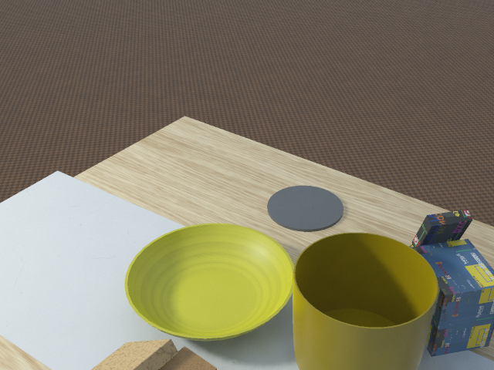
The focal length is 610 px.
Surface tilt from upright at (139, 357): 53°
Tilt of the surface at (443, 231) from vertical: 21°
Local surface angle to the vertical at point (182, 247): 46°
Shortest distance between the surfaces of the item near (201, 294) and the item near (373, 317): 12 millimetres
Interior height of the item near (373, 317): 100 millimetres
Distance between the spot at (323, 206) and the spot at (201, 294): 228 millimetres
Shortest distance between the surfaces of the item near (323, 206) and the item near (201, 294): 76 millimetres
